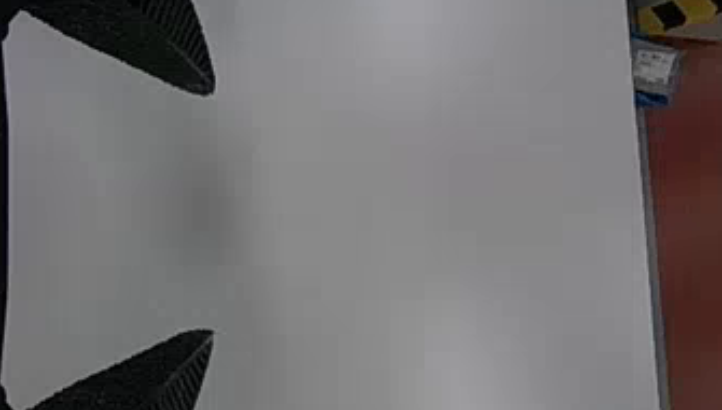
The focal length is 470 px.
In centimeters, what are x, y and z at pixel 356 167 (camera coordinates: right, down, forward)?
(-0.2, -2.2, 27.5)

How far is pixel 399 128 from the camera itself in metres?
0.290

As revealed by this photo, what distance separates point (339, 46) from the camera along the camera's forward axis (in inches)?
10.64

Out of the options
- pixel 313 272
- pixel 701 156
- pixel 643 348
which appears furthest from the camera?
pixel 701 156

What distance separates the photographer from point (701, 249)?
2.123 m

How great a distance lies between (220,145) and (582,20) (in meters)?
0.319

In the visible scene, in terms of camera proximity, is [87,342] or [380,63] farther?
[380,63]

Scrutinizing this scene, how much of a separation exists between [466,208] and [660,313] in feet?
6.847

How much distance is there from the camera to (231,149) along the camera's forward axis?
241 millimetres

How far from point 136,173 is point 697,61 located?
105.05 inches

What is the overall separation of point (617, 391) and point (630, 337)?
0.050 m

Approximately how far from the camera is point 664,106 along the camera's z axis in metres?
1.787

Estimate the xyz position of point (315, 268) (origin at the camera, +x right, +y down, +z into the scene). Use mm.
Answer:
(-25, 35, 261)

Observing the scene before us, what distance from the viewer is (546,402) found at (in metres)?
0.353

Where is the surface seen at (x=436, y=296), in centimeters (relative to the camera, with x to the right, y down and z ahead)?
(5.0, 6.0, 30.2)

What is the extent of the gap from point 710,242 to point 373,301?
256.1cm

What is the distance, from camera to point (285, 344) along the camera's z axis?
0.827ft

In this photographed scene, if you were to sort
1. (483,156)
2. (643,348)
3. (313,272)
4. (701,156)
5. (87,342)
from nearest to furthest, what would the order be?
(87,342), (313,272), (483,156), (643,348), (701,156)

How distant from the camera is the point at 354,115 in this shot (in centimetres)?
27.5

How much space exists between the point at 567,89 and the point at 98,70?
0.326 meters

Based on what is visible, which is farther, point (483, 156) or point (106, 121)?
point (483, 156)

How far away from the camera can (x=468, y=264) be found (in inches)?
12.43

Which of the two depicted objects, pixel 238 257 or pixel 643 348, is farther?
pixel 643 348
